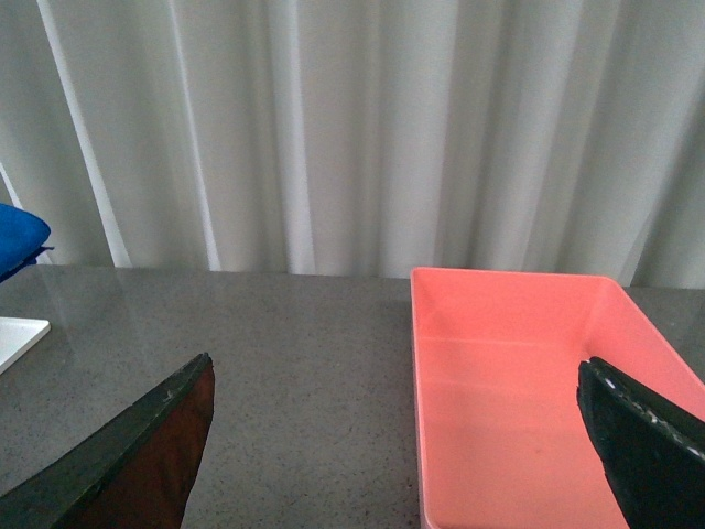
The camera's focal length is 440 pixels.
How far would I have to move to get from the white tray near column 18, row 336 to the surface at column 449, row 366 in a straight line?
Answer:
Just about 0.572m.
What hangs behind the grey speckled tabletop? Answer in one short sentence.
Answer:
A pale curtain hangs behind the tabletop.
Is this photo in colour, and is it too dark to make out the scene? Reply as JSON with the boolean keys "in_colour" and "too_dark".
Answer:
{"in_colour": true, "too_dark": false}
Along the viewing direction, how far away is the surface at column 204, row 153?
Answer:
Roughly 0.647m from the viewpoint.
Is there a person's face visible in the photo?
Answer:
No, there isn't.
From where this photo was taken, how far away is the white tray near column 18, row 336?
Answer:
Roughly 0.584m.
